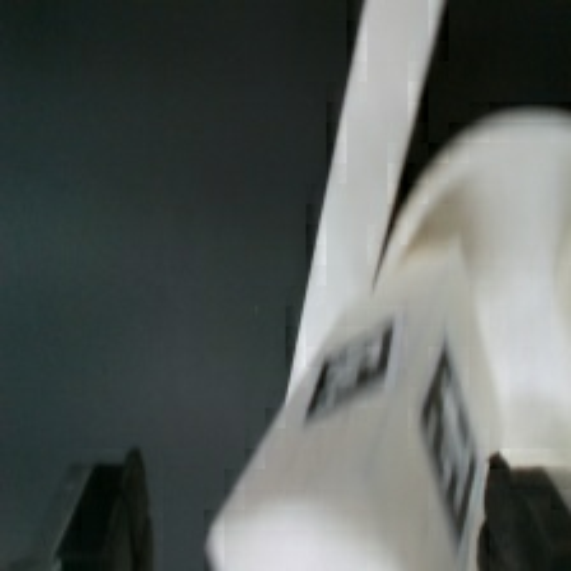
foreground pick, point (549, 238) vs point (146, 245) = point (549, 238)
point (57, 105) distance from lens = 20.0 centimetres
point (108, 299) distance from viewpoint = 20.7 centimetres
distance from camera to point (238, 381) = 18.9 centimetres
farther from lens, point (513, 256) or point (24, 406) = point (24, 406)
